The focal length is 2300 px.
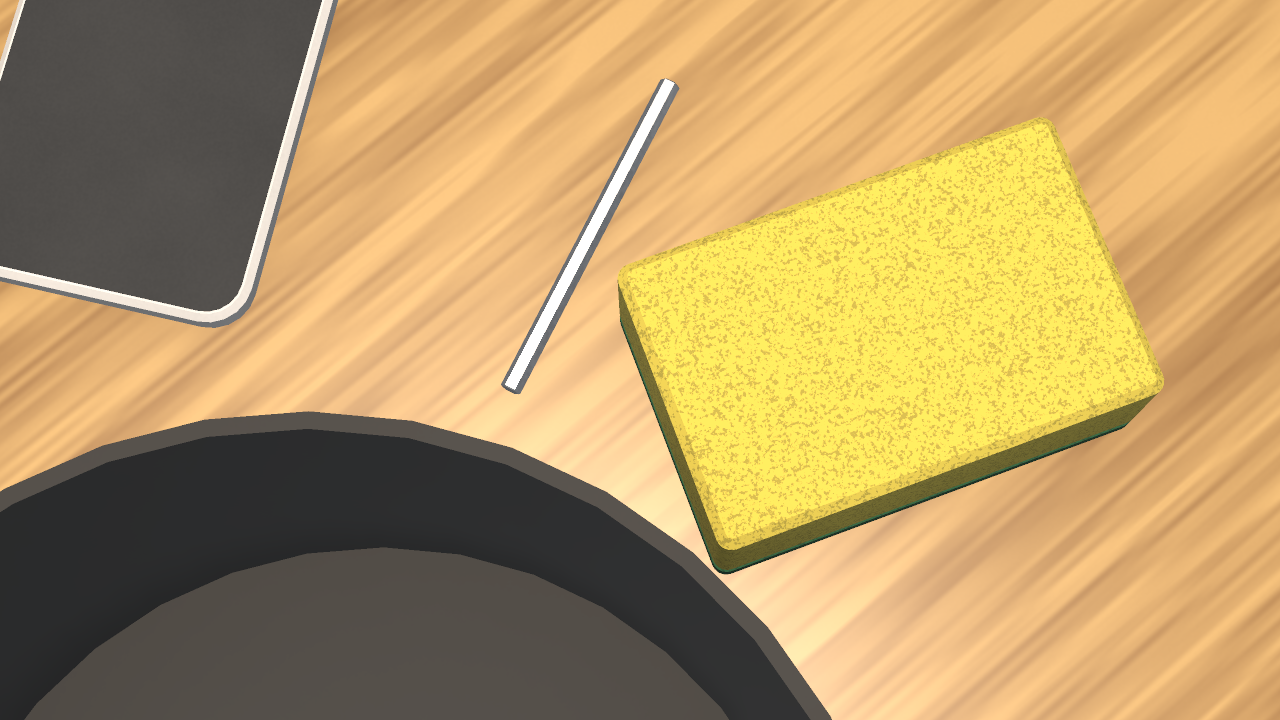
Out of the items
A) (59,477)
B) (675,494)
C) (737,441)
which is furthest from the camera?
(675,494)

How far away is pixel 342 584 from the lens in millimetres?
490

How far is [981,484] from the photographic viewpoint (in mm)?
498

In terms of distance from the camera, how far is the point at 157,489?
1.341 feet

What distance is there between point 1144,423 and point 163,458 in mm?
221

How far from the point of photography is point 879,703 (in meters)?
0.487

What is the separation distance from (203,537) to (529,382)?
86mm

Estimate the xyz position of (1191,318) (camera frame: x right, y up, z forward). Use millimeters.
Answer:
(121, 9, 506)

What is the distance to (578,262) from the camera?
0.506 meters

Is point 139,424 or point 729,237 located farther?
point 139,424

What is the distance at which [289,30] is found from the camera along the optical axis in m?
0.515

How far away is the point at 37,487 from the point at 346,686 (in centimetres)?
11.9

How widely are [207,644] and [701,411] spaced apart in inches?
4.63

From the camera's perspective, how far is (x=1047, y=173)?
1.558 ft

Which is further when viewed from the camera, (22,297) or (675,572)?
(22,297)

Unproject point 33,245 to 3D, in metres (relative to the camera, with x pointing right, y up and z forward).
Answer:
(-0.133, 0.025, 0.503)

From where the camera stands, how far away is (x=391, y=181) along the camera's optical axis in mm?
515
